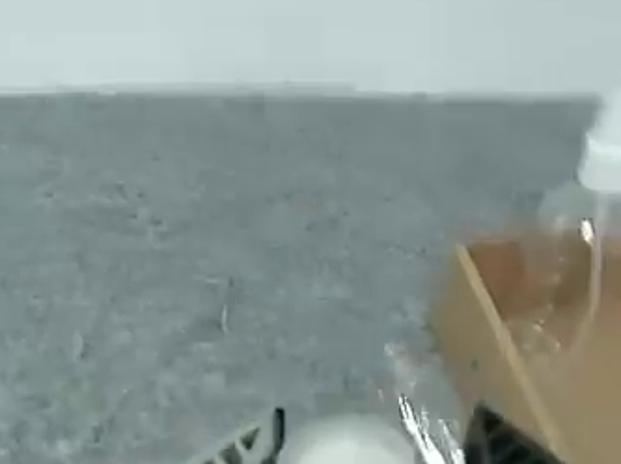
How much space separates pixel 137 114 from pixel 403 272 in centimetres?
20.8

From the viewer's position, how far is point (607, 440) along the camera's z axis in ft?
1.302

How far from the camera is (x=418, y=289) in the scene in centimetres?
47.2

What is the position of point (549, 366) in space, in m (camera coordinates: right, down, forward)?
(0.125, 0.070, 0.429)

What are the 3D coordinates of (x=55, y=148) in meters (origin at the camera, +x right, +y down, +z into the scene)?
(-0.155, -0.050, 0.537)

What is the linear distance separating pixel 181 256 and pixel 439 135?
0.652 feet

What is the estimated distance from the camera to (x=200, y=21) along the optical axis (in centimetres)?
57.3

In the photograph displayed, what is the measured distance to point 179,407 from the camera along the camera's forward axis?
405 millimetres

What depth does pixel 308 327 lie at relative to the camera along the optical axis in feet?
1.474

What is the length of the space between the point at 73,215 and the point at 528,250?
255mm

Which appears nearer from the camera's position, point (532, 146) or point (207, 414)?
point (207, 414)

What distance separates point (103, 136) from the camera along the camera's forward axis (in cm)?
54.5

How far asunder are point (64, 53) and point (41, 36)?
0.057 feet

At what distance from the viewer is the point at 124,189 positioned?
51.2cm

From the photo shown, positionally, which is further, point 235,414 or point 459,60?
point 459,60

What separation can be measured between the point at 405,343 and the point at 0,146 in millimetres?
277

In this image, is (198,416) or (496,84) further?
(496,84)

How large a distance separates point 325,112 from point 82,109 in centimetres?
15.5

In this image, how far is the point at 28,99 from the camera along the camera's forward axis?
1.859 feet

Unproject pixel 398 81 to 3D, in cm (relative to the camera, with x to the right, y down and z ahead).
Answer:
(6.3, -10.8, 61.5)

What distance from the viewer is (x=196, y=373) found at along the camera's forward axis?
1.379 ft
